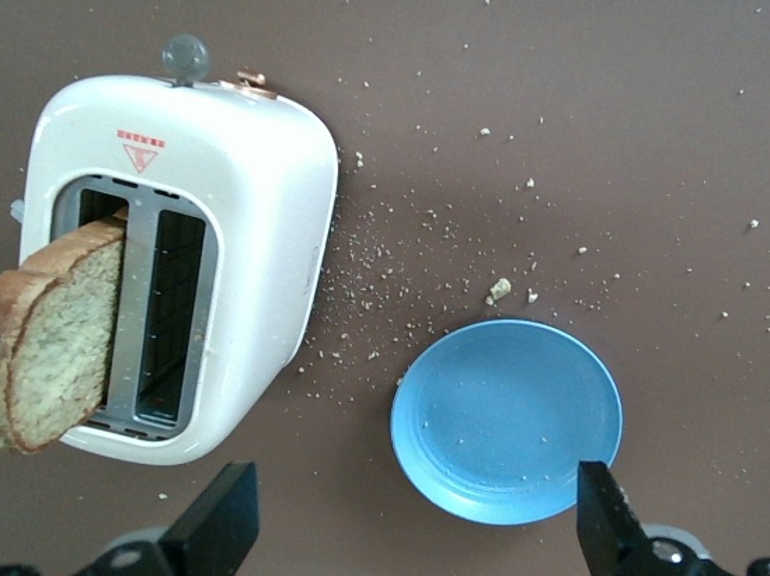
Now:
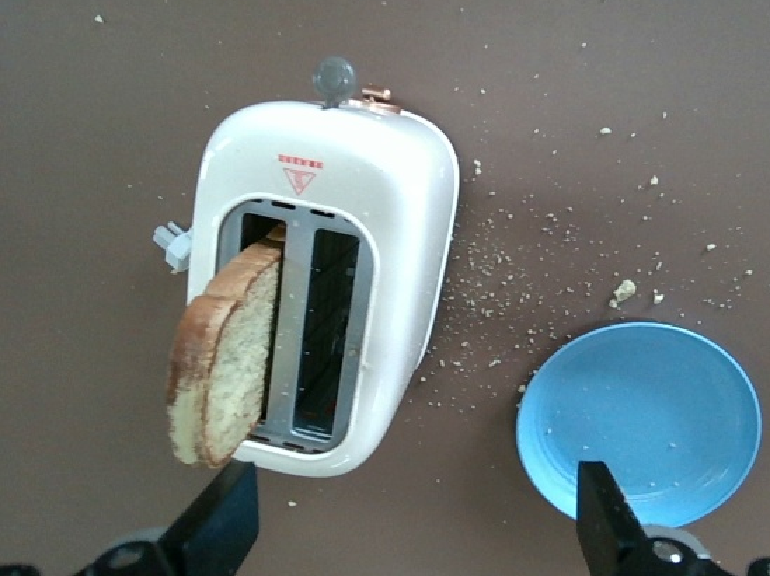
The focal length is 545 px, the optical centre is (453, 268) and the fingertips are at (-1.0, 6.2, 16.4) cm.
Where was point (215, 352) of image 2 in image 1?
[22, 330]
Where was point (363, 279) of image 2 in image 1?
[209, 263]
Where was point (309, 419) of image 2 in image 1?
[157, 406]
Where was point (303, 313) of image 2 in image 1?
[147, 295]
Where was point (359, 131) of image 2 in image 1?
[206, 111]
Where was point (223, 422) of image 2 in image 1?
[42, 405]
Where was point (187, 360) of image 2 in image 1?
out of view
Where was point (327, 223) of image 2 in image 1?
[171, 204]
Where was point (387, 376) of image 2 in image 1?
[235, 362]
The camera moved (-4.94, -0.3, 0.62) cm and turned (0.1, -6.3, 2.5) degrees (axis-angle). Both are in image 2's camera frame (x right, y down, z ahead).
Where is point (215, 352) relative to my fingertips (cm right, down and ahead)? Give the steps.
In image 1: (22, 330)
Lens distortion: small
With the camera's turn undone = (22, 330) rotated by (-0.1, 6.3, -2.5) degrees = (115, 342)
Parallax in x = 115 - 215 = -100 px
Pixels from centre = 115 - 453 = -338 px
Depth = (focal length × move right - pixels from centre × move ahead) / parallax = (545 × (-4.94) - (-338) × 0.62) / (-100) = (-2692.3 - (-209.56)) / (-100) = -2482.74 / (-100) = 24.8 cm
Right of the camera = (x - centre x) × depth / focal length = (215 - 453) × 24.8 / 545 = -10.8 cm
Down from the camera = (y - centre y) × depth / focal length = (352 - 268) × 24.8 / 545 = 3.8 cm
From the fingertips = (right, down, depth) - fingertips = (-10.8, 3.8, 24.8) - (-1.0, 6.2, 16.4) = (-9.8, -2.4, 8.4) cm
Is that point where the fingertips would close? no
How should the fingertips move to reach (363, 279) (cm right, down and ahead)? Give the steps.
In image 1: (209, 263)
Lens distortion: small
With the camera's turn undone = (209, 263) rotated by (-0.1, 6.3, -2.5) degrees = (278, 273)
Parallax in x = 278 - 363 = -85 px
Pixels from centre = 278 - 453 = -175 px
Depth = (focal length × move right - pixels from centre × move ahead) / parallax = (545 × (-4.94) - (-175) × 0.62) / (-85) = (-2692.3 - (-108.5)) / (-85) = -2583.8 / (-85) = 30.4 cm
Right of the camera = (x - centre x) × depth / focal length = (363 - 453) × 30.4 / 545 = -5.0 cm
Down from the camera = (y - centre y) × depth / focal length = (279 - 268) × 30.4 / 545 = 0.6 cm
From the fingertips = (right, down, depth) - fingertips = (-5.0, 0.6, 30.4) - (-1.0, 6.2, 16.4) = (-4.0, -5.6, 14.0) cm
Is that point where the fingertips would close? no
